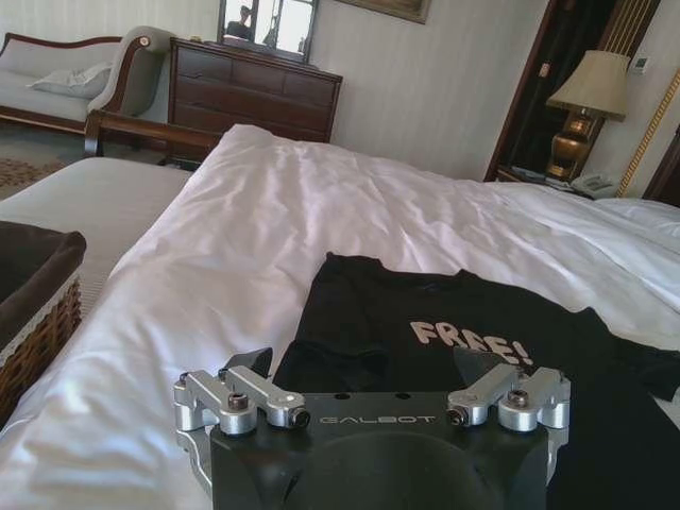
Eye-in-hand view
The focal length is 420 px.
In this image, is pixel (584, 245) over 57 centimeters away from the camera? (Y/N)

Y

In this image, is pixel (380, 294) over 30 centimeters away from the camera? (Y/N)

Y

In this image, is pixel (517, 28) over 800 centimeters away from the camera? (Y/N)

N

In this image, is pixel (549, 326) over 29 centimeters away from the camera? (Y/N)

Y

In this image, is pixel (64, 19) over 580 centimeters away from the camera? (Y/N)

N

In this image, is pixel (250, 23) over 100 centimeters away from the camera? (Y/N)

Y

